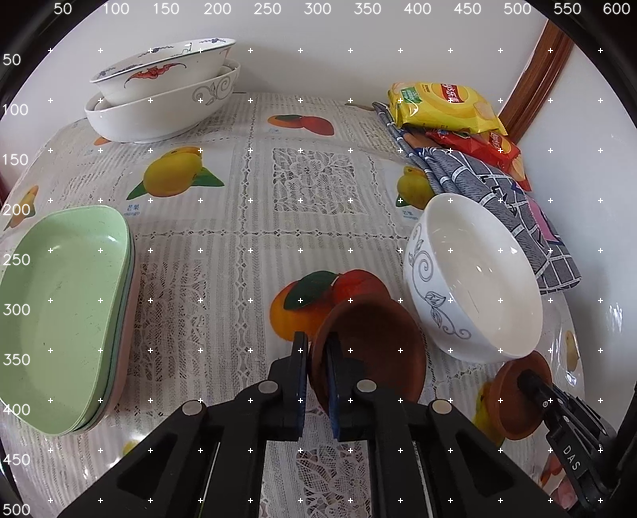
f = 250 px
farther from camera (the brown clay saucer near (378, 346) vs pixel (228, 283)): Pixel (228, 283)
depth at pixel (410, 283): 13.5 cm
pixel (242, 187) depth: 18.7 cm
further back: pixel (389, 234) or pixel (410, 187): Pixel (410, 187)
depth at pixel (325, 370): 9.7 cm
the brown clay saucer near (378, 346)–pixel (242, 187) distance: 15.8 cm
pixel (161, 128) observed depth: 17.3 cm
